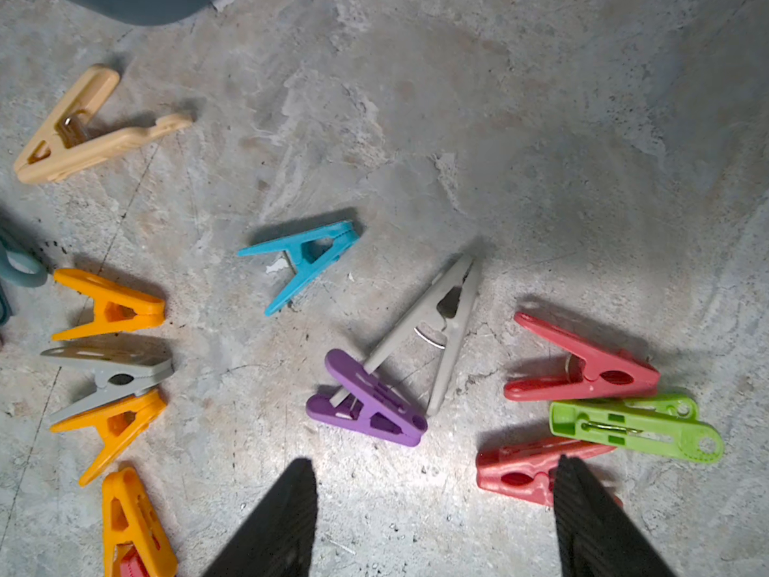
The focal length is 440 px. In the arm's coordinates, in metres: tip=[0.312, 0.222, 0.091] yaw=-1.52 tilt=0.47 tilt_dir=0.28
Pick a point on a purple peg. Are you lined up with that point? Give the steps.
Purple peg: pixel (370, 405)
Spot straight below the gripper: (445, 374)
Offset right in the image ≈ -0.030 m
Offset up in the image ≈ -0.013 m
Image right, in the arm's axes = (cos(yaw), sin(yaw)) = (cos(-1.52), sin(-1.52)) = (0.051, -0.999)
Image up, in the arm's axes = (-sin(yaw), cos(yaw)) = (0.999, 0.051)
Move = offset right × image right + offset up × image up = -0.030 × (0.051, -0.999) + (-0.013) × (0.999, 0.051) = (-0.015, 0.029) m
New position = tip + move = (0.312, 0.222) + (-0.015, 0.029) = (0.297, 0.251) m
Distance to move = √((-0.015)² + 0.029²) = 0.033 m
Lined up (within 0.02 m)? 0.033 ≥ 0.02, so no
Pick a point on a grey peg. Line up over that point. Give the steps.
Grey peg: pixel (433, 320)
Spot straight below the gripper: (445, 374)
Offset right in the image ≈ -0.005 m
Offset up in the image ≈ 0.019 m
Image right, in the arm's axes = (cos(yaw), sin(yaw)) = (cos(-1.52), sin(-1.52)) = (0.051, -0.999)
Image up, in the arm's axes = (-sin(yaw), cos(yaw)) = (0.999, 0.051)
Move = offset right × image right + offset up × image up = -0.005 × (0.051, -0.999) + 0.019 × (0.999, 0.051) = (0.019, 0.006) m
New position = tip + move = (0.312, 0.222) + (0.019, 0.006) = (0.331, 0.228) m
Distance to move = √(0.019² + 0.006²) = 0.01992 m
Already lined up (within 0.02 m)? 0.01992 < 0.02, so yes
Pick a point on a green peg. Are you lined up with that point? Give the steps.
Green peg: pixel (636, 424)
Spot straight below the gripper: (445, 374)
Offset right in the image ≈ 0.068 m
Offset up in the image ≈ -0.012 m
Image right, in the arm's axes = (cos(yaw), sin(yaw)) = (cos(-1.52), sin(-1.52)) = (0.051, -0.999)
Image up, in the arm's axes = (-sin(yaw), cos(yaw)) = (0.999, 0.051)
Move = offset right × image right + offset up × image up = 0.068 × (0.051, -0.999) + (-0.012) × (0.999, 0.051) = (-0.009, -0.069) m
New position = tip + move = (0.312, 0.222) + (-0.009, -0.069) = (0.303, 0.153) m
Distance to move = √((-0.009)² + (-0.069)²) = 0.070 m
Lined up (within 0.02 m)? 0.070 ≥ 0.02, so no
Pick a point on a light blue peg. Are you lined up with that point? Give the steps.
Light blue peg: pixel (305, 260)
Spot straight below the gripper: (445, 374)
Offset right in the image ≈ -0.057 m
Offset up in the image ≈ 0.039 m
Image right, in the arm's axes = (cos(yaw), sin(yaw)) = (cos(-1.52), sin(-1.52)) = (0.051, -0.999)
Image up, in the arm's axes = (-sin(yaw), cos(yaw)) = (0.999, 0.051)
Move = offset right × image right + offset up × image up = -0.057 × (0.051, -0.999) + 0.039 × (0.999, 0.051) = (0.036, 0.059) m
New position = tip + move = (0.312, 0.222) + (0.036, 0.059) = (0.348, 0.281) m
Distance to move = √(0.036² + 0.059²) = 0.069 m
Lined up (within 0.02 m)? 0.069 ≥ 0.02, so no
